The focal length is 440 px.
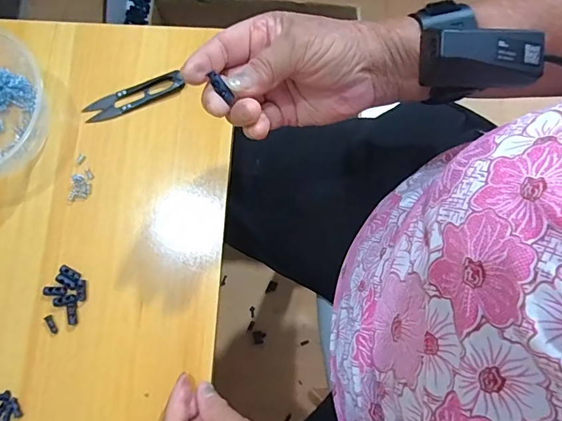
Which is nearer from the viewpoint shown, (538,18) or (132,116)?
(538,18)

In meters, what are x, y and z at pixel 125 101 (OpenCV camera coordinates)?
(-0.151, -0.106, 0.416)

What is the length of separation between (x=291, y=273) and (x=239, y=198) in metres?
0.10

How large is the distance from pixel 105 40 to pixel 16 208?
18.9cm

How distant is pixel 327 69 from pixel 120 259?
24.7 centimetres

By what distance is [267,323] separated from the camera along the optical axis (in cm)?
86.7

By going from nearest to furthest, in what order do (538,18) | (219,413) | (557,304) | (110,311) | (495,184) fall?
(557,304) → (495,184) → (538,18) → (219,413) → (110,311)

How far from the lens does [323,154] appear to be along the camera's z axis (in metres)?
0.44

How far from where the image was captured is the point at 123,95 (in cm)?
41.7

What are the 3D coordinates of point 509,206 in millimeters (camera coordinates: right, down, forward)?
(107, -2, 212)

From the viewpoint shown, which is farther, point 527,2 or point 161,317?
point 161,317

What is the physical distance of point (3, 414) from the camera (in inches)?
14.19

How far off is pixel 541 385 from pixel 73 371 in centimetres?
34.7

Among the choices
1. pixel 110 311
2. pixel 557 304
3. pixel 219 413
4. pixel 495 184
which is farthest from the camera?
pixel 110 311

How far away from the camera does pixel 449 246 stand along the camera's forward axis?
9.23 inches

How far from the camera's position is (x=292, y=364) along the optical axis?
0.85 m

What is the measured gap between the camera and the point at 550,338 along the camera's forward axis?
187 mm

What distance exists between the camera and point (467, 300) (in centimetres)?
22.0

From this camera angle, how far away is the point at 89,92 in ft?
1.40

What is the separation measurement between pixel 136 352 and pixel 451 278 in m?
0.28

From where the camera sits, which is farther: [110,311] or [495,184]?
[110,311]

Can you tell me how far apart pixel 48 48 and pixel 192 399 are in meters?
0.36

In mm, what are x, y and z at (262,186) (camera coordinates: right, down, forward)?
(-20, -25, 455)
